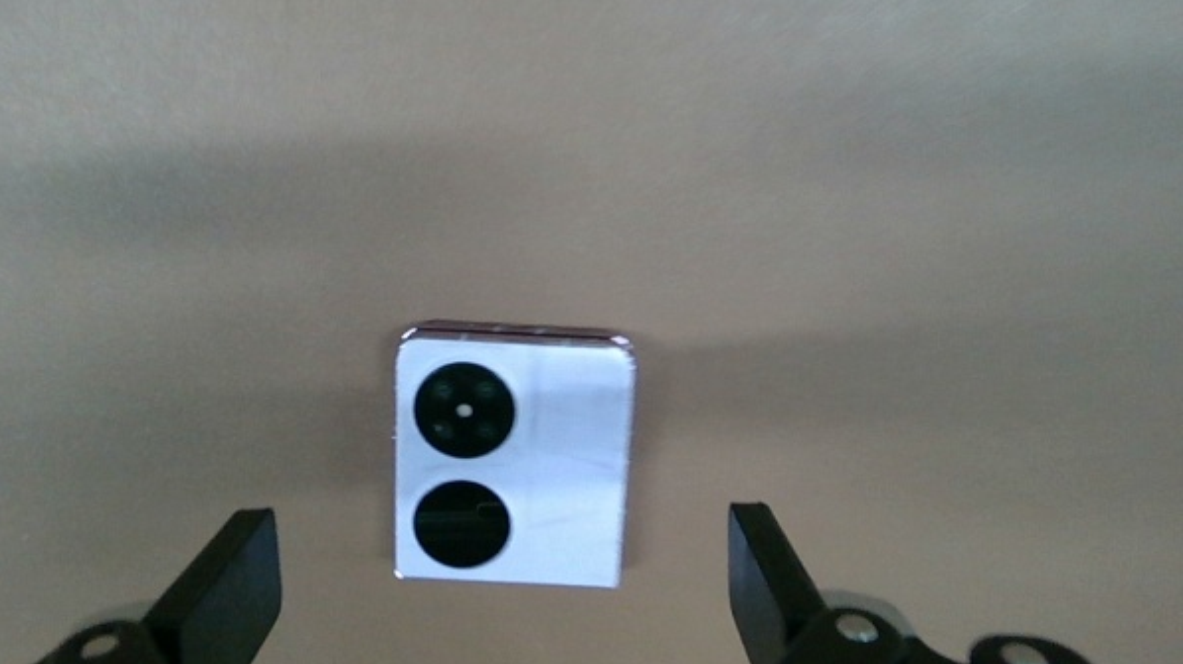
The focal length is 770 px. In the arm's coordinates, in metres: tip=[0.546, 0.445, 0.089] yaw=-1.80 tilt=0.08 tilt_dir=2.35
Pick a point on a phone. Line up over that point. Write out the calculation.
Phone: at (513, 414)
Where the gripper would land: (526, 399)
Error right in the image ≈ -0.004 m
Error up in the image ≈ -0.004 m
Image right, in the arm's axes = (cos(yaw), sin(yaw)) = (cos(-1.80), sin(-1.80)) = (-0.227, -0.974)
Image up, in the arm's axes = (-sin(yaw), cos(yaw)) = (0.974, -0.227)
Move = error right * image right + error up * image up = -0.004 * (-0.227, -0.974) + (-0.004) * (0.974, -0.227) = (-0.003, 0.005) m
Goal = tip + move = (0.546, 0.445) + (-0.003, 0.005) = (0.543, 0.450) m
Distance to move = sqrt((-0.003)^2 + 0.005^2) = 0.006 m
Lined up already (within 0.02 m)? 0.006 < 0.02, so yes
